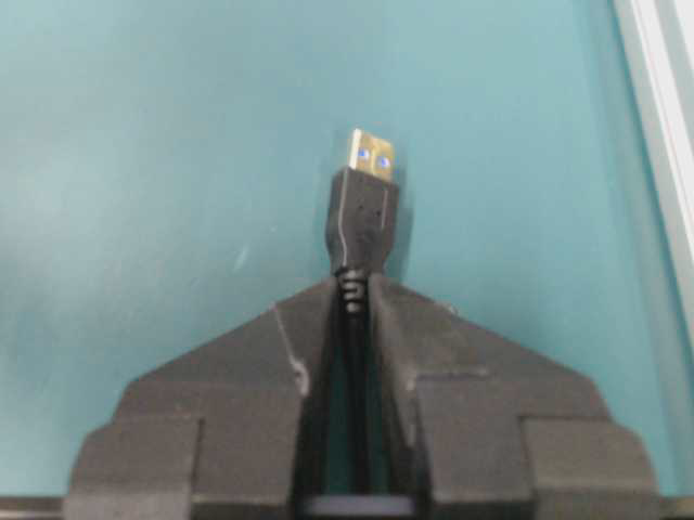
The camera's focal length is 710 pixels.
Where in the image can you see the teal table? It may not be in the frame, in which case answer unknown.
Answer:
(x=164, y=163)
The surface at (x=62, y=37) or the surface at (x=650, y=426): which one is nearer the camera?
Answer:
surface at (x=650, y=426)
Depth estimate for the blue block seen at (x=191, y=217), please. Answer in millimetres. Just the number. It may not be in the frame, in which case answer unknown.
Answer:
unknown
